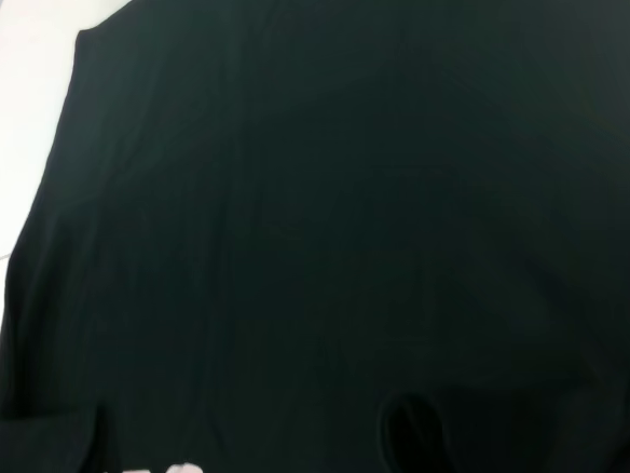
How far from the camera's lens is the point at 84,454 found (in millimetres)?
386

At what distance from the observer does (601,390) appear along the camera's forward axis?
22.2 centimetres

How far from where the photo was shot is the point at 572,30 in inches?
11.65

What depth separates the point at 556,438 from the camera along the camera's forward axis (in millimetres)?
224

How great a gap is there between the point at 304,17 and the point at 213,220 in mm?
149

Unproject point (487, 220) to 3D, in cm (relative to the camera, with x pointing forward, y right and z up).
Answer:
(28.2, 7.4, 0.7)

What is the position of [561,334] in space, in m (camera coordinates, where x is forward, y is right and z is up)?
(0.240, 0.090, -0.036)

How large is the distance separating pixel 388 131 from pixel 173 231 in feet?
0.543

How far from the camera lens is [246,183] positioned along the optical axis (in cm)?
40.0

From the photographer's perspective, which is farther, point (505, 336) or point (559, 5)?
point (559, 5)

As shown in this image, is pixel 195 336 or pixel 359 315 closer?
pixel 359 315

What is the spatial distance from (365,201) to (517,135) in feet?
0.263

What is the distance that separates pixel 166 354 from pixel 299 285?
0.326 ft

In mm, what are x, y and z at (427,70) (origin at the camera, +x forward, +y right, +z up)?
(343, 59, 86)

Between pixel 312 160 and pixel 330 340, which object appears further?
pixel 312 160

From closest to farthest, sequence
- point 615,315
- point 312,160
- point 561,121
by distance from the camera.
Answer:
point 615,315 < point 561,121 < point 312,160

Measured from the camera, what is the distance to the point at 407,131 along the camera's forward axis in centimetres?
33.4

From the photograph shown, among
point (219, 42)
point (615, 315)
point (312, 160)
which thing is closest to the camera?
point (615, 315)

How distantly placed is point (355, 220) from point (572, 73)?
119 millimetres

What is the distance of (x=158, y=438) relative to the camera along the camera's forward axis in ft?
1.174

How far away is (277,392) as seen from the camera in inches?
12.40

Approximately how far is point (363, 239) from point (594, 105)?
118 millimetres

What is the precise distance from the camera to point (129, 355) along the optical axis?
0.402 metres
